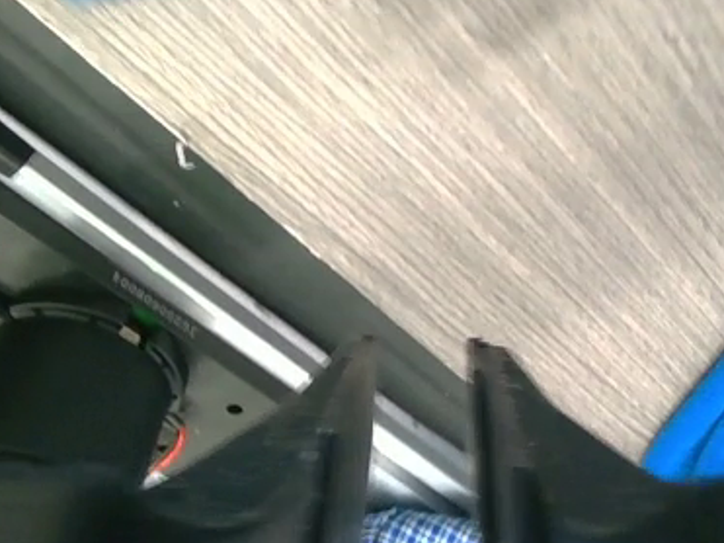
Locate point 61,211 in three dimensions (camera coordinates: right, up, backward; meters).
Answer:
(-0.092, 0.018, -0.244)

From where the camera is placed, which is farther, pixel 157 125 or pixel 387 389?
pixel 387 389

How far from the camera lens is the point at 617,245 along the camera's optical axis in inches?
9.27

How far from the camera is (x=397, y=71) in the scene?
0.670ft

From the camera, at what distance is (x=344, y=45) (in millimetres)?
201

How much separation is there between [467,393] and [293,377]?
6.7 cm

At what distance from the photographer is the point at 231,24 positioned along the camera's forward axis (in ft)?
0.66

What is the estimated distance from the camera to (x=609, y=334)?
262 mm

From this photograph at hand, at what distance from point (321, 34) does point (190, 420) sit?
0.17 m

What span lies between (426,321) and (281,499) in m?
0.20

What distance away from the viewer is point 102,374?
237mm

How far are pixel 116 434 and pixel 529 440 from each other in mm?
170

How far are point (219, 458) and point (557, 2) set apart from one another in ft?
0.48

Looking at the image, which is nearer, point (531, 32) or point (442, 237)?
point (531, 32)

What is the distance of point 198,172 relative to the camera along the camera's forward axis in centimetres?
23.5

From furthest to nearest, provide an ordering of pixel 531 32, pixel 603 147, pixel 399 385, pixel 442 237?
pixel 399 385, pixel 442 237, pixel 603 147, pixel 531 32

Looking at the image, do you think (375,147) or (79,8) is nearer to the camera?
(79,8)

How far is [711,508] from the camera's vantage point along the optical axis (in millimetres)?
33

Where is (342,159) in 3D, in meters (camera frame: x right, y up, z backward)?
(-0.005, 0.033, -0.225)

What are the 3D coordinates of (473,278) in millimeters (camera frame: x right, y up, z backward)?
(37, -2, -249)

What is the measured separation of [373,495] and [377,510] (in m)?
0.01

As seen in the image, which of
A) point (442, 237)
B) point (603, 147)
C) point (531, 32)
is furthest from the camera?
point (442, 237)

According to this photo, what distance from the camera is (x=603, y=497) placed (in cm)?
7.1
